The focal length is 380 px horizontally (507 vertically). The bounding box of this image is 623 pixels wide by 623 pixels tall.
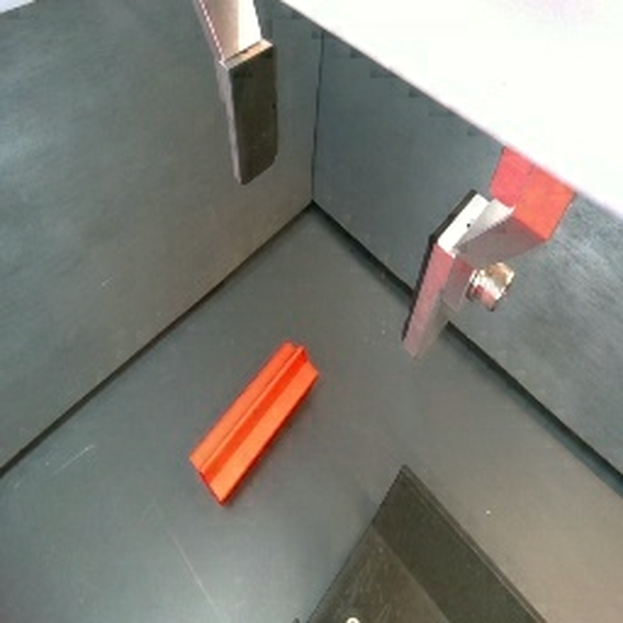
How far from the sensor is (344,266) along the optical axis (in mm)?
379

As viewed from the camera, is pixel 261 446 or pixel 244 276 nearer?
pixel 261 446

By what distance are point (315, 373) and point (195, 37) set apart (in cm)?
24.7

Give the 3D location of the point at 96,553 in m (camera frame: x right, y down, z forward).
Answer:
(-0.142, 0.122, 0.257)

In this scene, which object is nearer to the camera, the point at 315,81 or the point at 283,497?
the point at 283,497

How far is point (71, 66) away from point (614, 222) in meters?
0.42

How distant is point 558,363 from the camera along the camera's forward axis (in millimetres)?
294

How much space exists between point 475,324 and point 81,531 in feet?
1.07

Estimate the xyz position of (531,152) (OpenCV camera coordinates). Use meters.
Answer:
(0.039, -0.021, 0.065)

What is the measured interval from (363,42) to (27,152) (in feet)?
0.97

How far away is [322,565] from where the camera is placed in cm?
25.5

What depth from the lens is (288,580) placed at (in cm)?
25.1

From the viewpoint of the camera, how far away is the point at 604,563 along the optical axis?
256 millimetres

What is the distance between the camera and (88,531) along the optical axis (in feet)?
0.87

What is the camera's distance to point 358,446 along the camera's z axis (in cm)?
29.3

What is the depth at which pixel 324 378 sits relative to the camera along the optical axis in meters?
0.32

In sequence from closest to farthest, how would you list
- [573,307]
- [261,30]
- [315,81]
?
[573,307] < [261,30] < [315,81]

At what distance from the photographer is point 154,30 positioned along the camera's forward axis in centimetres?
32.0

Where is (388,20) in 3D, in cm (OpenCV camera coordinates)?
(1.7, -4.6, 7.9)

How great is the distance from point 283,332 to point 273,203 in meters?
0.10

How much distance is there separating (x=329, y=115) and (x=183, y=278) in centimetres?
19.8

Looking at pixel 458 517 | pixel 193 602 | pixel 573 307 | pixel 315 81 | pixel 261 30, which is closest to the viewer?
pixel 193 602

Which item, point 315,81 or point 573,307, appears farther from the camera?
point 315,81
